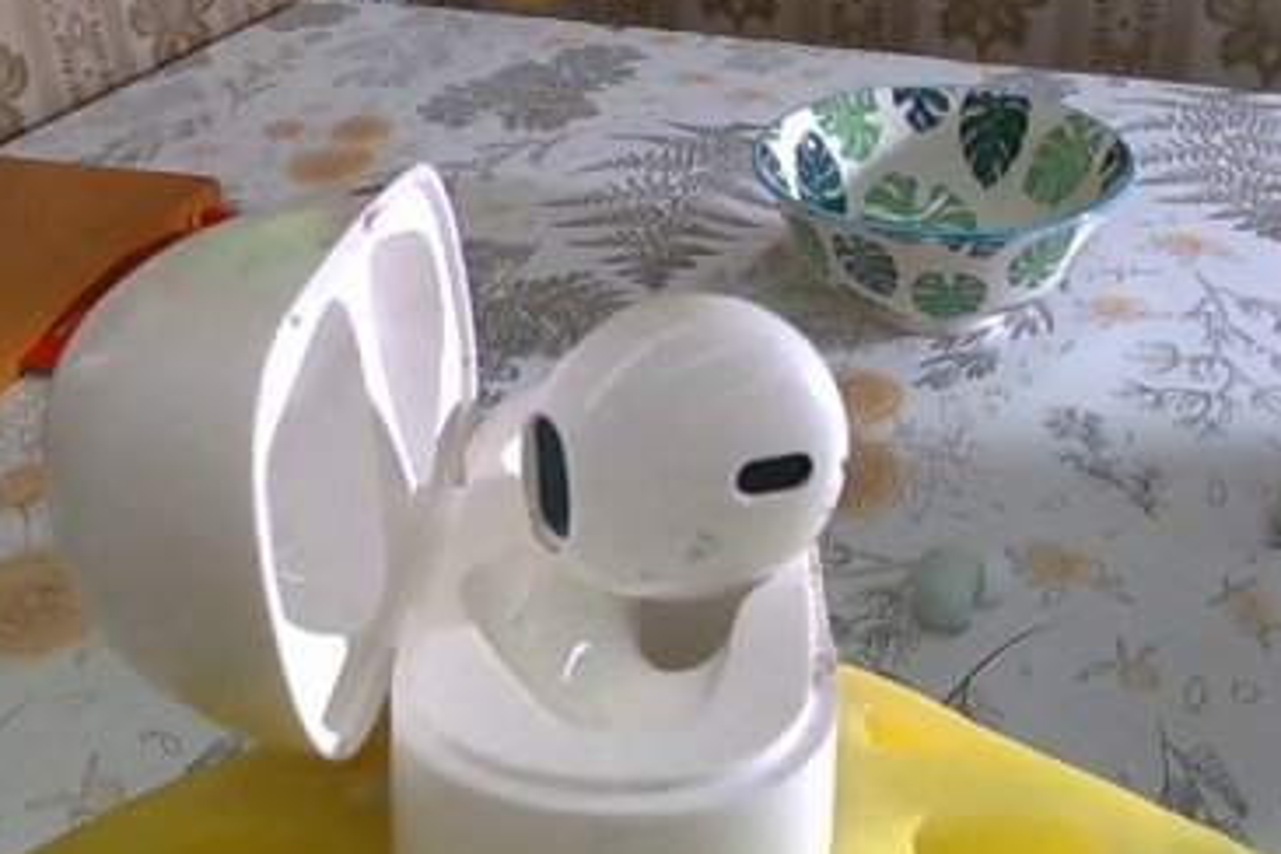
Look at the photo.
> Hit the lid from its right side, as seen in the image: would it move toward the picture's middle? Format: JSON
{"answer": "no"}
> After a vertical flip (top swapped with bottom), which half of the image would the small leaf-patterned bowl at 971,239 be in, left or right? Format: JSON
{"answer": "right"}
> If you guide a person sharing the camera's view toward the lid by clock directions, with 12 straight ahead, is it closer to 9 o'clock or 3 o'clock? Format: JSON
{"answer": "9 o'clock"}
